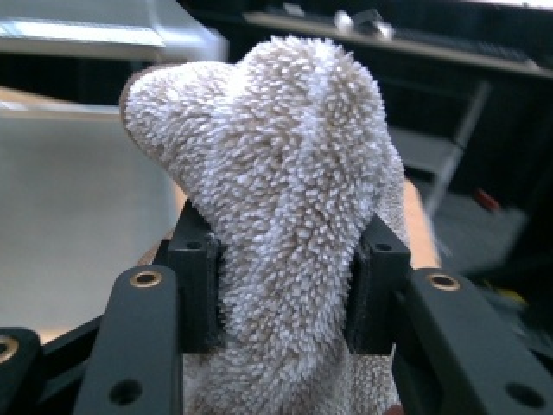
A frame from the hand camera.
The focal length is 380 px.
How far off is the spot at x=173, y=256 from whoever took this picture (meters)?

Looks like 0.074 meters.

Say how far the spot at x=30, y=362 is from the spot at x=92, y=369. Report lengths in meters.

My estimate is 0.012 meters.

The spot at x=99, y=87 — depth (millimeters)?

1469 millimeters, roughly.

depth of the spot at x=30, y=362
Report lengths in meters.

It's roughly 0.051 meters from the lens.

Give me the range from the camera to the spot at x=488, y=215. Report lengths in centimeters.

Roughly 200.3 centimeters from the viewpoint.

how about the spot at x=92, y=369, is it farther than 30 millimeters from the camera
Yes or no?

Yes

